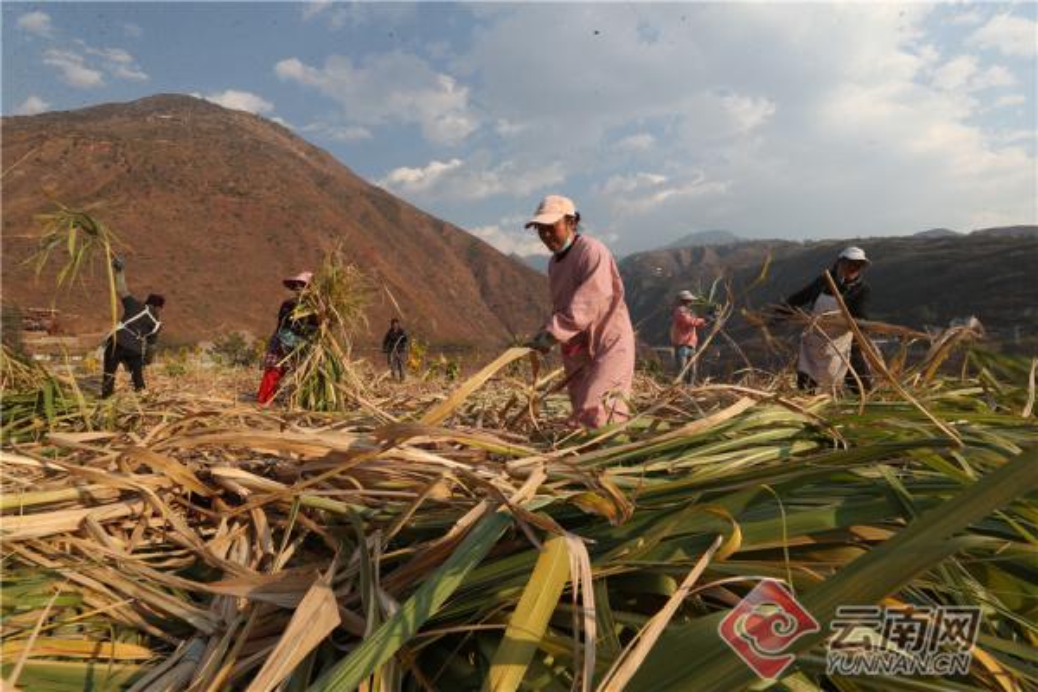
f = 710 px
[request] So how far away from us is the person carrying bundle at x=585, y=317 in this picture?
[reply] ~420.3 centimetres
